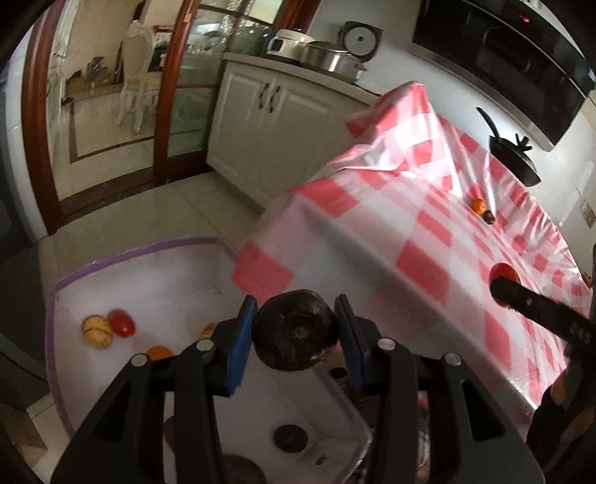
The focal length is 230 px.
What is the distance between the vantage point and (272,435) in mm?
218

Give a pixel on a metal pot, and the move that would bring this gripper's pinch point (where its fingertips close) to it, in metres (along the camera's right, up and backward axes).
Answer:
(332,61), offset (0.170, 0.912, -0.703)

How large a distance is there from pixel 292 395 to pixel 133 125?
2506mm

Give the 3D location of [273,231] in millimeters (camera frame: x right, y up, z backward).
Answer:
(-18, 10, -182)

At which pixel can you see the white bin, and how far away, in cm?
(157, 276), 26.2 cm

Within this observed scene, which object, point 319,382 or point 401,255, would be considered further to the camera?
point 319,382

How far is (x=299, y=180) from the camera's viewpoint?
953mm

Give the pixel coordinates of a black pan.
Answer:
(514, 156)

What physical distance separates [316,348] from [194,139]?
1555 mm

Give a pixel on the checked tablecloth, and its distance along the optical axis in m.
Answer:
[428, 231], 0.234 m

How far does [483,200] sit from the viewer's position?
1.632 feet

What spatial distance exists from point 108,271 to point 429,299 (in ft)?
1.07

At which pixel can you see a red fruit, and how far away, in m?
(122,323), 0.228 m

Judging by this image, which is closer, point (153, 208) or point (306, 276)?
point (306, 276)

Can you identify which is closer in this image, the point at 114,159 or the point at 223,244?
the point at 223,244

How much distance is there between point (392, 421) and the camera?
0.143ft

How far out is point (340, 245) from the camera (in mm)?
170

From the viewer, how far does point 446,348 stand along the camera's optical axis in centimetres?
14.1

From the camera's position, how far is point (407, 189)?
0.32 m

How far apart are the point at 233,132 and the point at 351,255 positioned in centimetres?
115.2

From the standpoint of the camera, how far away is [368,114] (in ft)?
1.11

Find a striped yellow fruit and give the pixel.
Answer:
(97,331)

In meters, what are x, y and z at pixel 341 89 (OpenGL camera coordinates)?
(0.153, 0.538, -0.651)
